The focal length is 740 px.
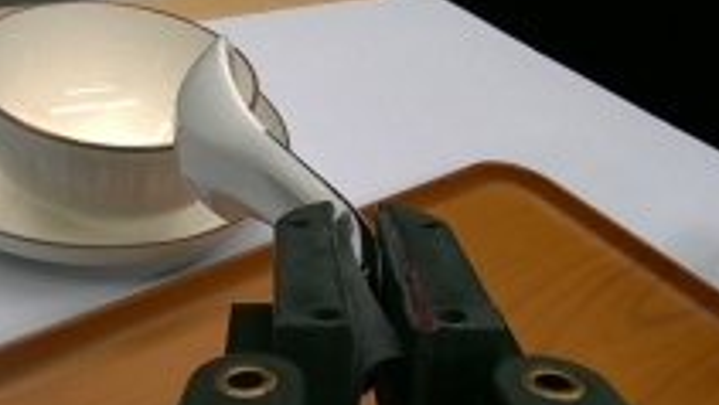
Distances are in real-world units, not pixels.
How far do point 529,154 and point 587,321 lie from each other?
149 mm

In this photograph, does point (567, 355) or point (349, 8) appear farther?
point (349, 8)

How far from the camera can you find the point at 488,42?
611 mm

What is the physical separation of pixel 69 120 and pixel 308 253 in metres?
0.262

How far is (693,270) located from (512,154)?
12.0 cm

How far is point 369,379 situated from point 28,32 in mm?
279

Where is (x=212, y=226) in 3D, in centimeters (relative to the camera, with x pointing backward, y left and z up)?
(-30.0, 6.1, -1.0)

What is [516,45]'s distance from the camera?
621mm

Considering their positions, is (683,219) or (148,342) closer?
(148,342)

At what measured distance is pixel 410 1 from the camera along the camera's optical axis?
64.5 centimetres

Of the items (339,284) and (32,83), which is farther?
(32,83)

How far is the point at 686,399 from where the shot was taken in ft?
1.062

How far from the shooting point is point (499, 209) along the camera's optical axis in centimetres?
40.5

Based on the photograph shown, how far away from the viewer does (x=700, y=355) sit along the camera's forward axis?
0.351m

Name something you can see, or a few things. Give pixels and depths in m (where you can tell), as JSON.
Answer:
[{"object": "wooden tray", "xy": [615, 369]}, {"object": "white ceramic spoon", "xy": [233, 144], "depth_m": 0.156}, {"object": "white bowl", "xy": [86, 93], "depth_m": 0.327}]

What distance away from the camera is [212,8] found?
0.586m

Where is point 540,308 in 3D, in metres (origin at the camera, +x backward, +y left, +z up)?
(-0.348, -0.082, -0.049)

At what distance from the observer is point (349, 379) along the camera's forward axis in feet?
0.250
